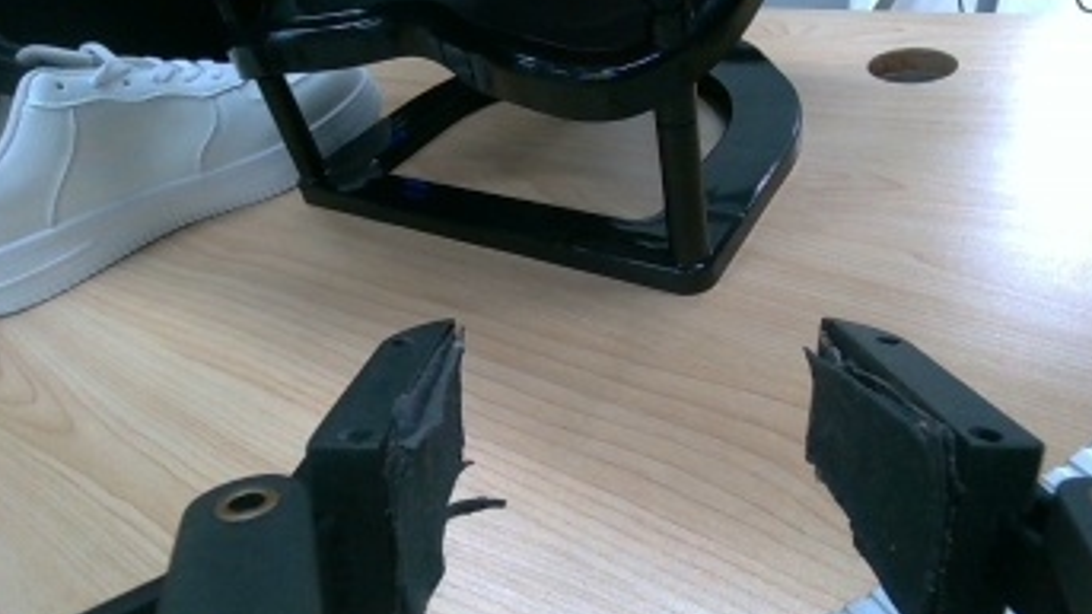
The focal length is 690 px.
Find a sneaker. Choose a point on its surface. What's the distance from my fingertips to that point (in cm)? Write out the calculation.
Where the fingertips would meet: at (632, 370), depth ≈ 11.2 cm
Sneaker: at (125, 147), depth ≈ 38.0 cm
Forward = object depth - fingertip depth = 38.0 - 11.2 = 26.8 cm
Right of the fingertips ≈ -25.9 cm
Down from the fingertips ≈ -10.7 cm
Distance = √(forward² + right² + down²) = √(26.8² + (-25.9)² + (-10.7)²) = 38.8 cm
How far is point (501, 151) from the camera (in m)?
0.42
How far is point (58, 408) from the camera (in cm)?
32.1
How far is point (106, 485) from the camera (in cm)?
27.9
